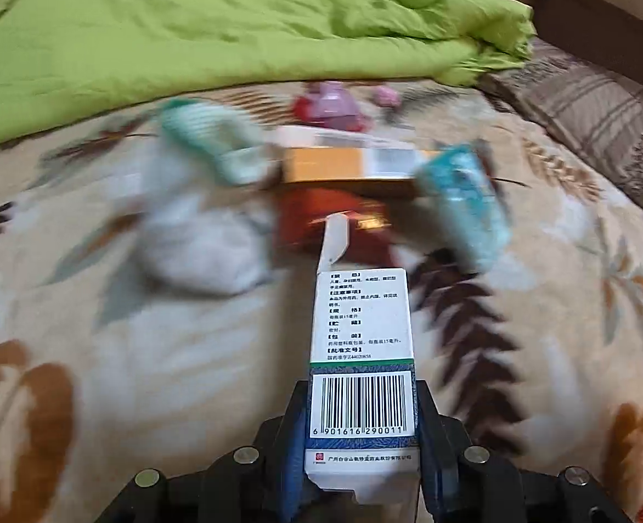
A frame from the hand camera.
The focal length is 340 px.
what is distance of point (556, 393) to the camera
A: 25.1 centimetres
B: 13.9 centimetres
C: 7.7 centimetres
=> B
Which is the closer of the two, point (431, 91) or point (401, 381)?
A: point (431, 91)
B: point (401, 381)
=> B
Estimate the distance from the camera to point (349, 292).
A: 12.7 centimetres
B: 22.6 centimetres
=> A
What's the camera depth reading for point (574, 489)?
A: 2.8 centimetres
B: 8.0 centimetres
C: 4.8 centimetres
=> C
Give the depth of point (277, 510) relative to the camera.
A: 21.0 centimetres
B: 13.9 centimetres
C: 6.1 centimetres
D: 9.2 centimetres
=> C
What's the depth of point (464, 267) in this frame?
A: 20.1 centimetres
B: 70.7 centimetres
C: 37.7 centimetres
=> A
